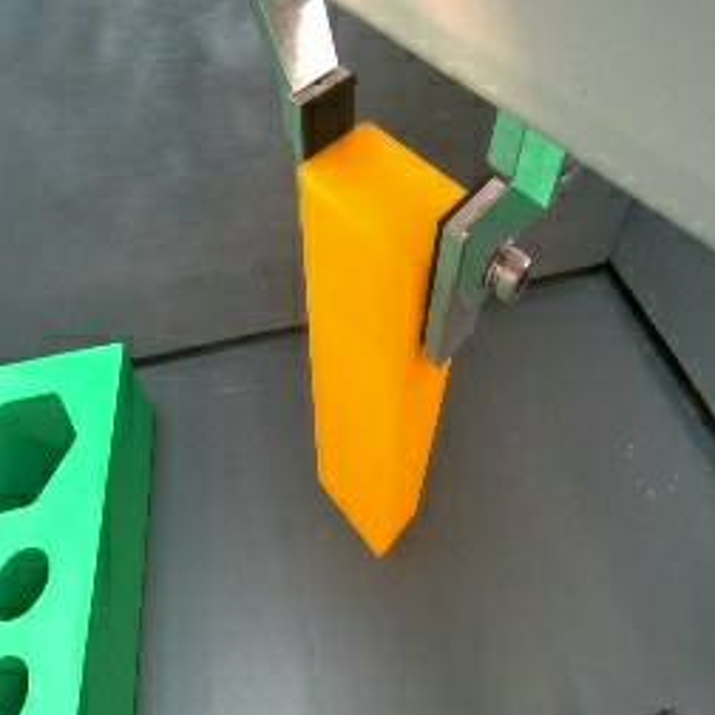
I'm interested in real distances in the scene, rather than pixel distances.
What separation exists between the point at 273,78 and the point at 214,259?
95 mm

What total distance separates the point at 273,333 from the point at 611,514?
0.22 metres

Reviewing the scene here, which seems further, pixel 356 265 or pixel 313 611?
pixel 313 611

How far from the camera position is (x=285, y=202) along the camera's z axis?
0.29m

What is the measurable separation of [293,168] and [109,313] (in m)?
0.14

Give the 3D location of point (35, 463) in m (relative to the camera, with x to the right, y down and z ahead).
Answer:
(-0.178, 0.044, 0.240)

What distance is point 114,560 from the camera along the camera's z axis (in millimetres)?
196

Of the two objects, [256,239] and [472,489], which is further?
[256,239]

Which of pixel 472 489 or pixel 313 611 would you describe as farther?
pixel 472 489

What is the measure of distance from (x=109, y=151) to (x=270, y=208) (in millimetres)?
101

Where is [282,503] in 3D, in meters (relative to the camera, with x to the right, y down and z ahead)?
(-0.042, 0.061, 0.246)

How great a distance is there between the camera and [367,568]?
228 mm

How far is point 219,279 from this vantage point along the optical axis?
291 mm

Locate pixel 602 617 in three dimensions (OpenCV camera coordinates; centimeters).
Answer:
(12.0, 9.5, 21.6)

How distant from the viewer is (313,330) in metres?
0.17

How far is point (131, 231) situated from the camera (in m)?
0.28

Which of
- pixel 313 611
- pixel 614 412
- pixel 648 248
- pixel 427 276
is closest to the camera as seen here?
pixel 427 276

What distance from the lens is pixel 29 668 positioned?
0.522 ft

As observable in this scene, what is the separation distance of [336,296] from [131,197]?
195 millimetres

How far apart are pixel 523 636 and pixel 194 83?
0.30 metres

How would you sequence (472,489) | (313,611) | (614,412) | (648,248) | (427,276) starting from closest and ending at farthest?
(427,276)
(313,611)
(472,489)
(614,412)
(648,248)

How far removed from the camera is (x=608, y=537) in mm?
236

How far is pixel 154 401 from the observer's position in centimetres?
28.0
